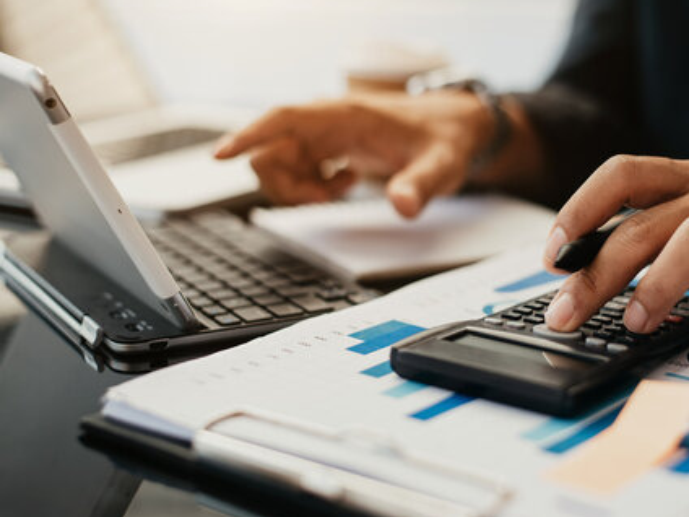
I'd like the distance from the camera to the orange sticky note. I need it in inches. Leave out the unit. 18.8
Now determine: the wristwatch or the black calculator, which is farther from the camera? wristwatch
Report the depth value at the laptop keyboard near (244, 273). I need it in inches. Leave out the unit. 26.3
